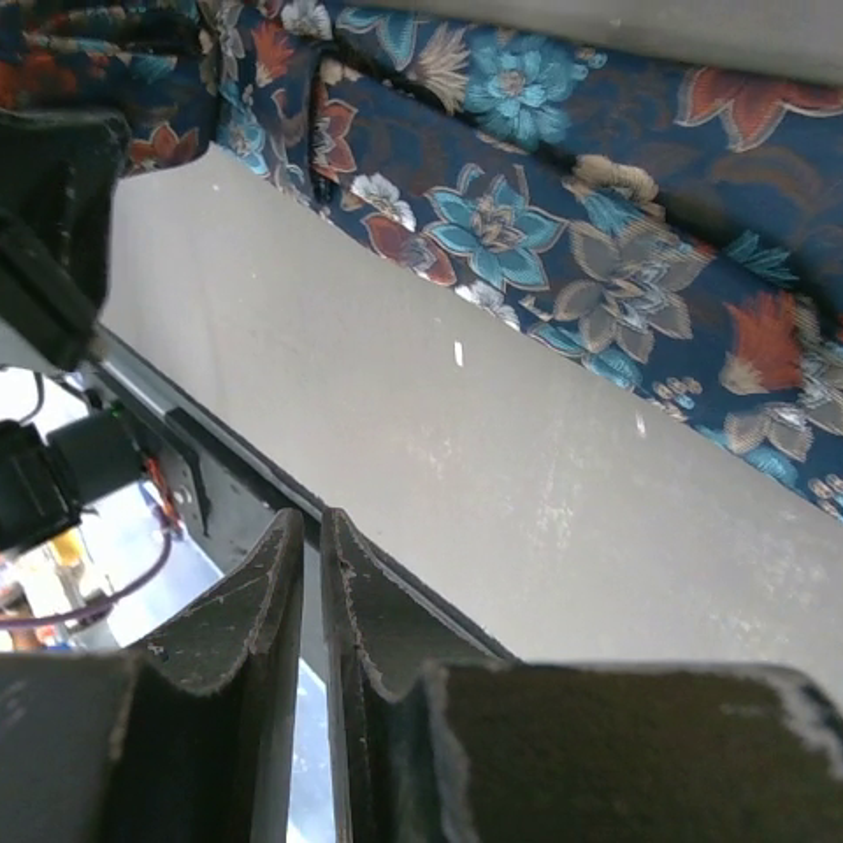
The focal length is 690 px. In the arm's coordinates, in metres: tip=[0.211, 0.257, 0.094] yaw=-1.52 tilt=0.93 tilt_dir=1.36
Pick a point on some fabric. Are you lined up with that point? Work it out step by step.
Fabric: pixel (677, 223)
Going straight down, the gripper lands at: (557, 386)
Error right in the picture ≈ 0.022 m
Error up in the picture ≈ 0.056 m
Picture right, in the arm's axes = (cos(yaw), sin(yaw)) = (cos(-1.52), sin(-1.52)) = (0.051, -0.999)
Picture up, in the arm's axes = (-sin(yaw), cos(yaw)) = (0.999, 0.051)
Move = error right × picture right + error up × picture up = 0.022 × (0.051, -0.999) + 0.056 × (0.999, 0.051) = (0.057, -0.019) m
Goal = tip + move = (0.211, 0.257) + (0.057, -0.019) = (0.268, 0.238) m
Length of the move = √(0.057² + (-0.019)²) = 0.060 m
Lined up (within 0.02 m)? 0.060 ≥ 0.02, so no
